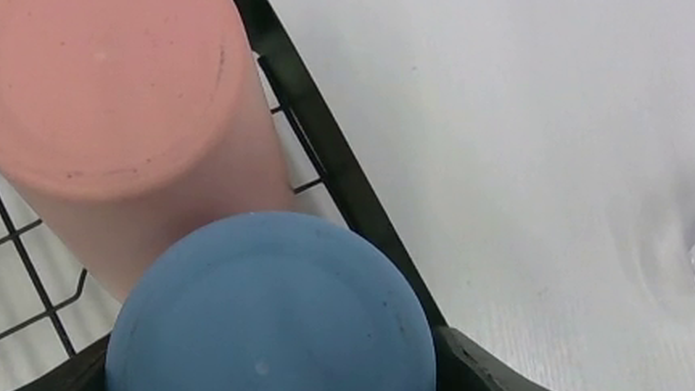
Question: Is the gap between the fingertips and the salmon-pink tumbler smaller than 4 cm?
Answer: nope

